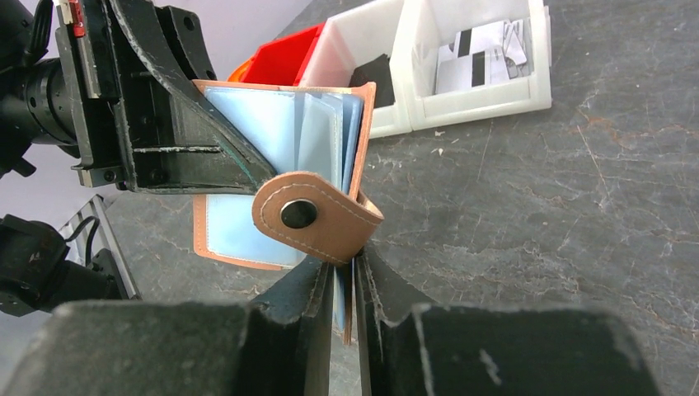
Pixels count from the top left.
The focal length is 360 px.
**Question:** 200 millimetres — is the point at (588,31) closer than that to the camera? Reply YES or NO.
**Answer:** NO

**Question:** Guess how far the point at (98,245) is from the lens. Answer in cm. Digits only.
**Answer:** 56.8

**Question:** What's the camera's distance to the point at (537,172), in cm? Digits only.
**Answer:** 29.0

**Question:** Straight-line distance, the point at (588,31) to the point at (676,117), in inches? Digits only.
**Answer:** 5.3

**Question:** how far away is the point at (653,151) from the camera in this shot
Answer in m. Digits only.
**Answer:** 0.258

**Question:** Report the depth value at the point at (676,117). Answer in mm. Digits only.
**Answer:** 264

